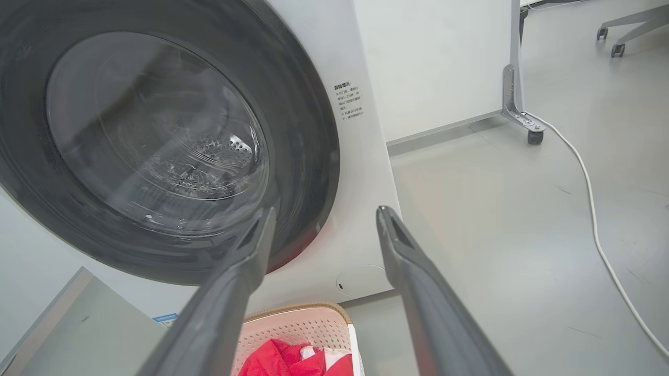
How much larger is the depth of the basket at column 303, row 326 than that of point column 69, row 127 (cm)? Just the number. 16.2
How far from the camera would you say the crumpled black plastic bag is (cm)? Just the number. not visible
